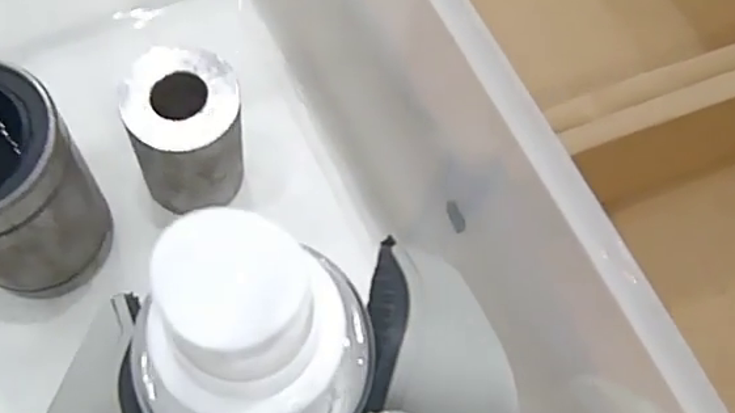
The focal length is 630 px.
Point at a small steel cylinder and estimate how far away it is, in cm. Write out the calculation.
Position in the image: (178, 101)
Opposite edges: (127, 132), (240, 127)
Apparent size = √((240 - 127)² + (132 - 127)²) = 113 px
Actual size ≈ 3.4 cm
Distance from the camera = focal length × actual size / apparent size = 630 × 3.4 / 113 = 19.0 cm
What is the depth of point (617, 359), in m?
0.132
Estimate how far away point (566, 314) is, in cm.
14.4
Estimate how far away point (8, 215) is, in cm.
16.9
